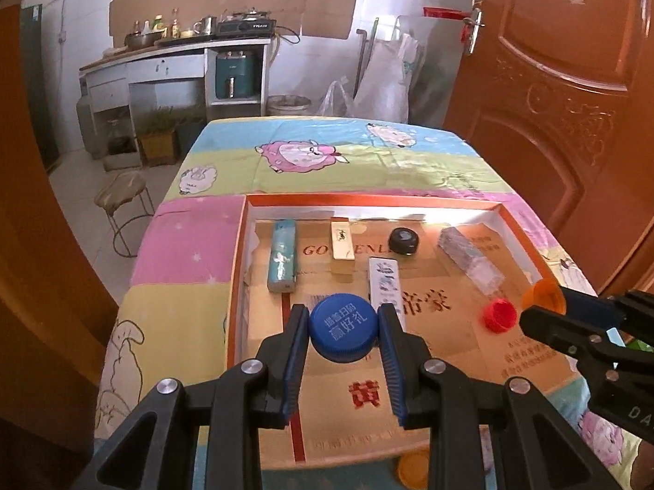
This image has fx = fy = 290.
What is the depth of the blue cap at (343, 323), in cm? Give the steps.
Physical size ~ 3.0 cm
Opposite edges: (343, 293), (343, 363)
Size in the image = 363 - 293 = 70 px
Depth = focal length * physical size / size in the image = 290 * 3.0 / 70 = 12.4 cm
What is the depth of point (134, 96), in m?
1.189
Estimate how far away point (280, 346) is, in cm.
9.0
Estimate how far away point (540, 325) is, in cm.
12.3
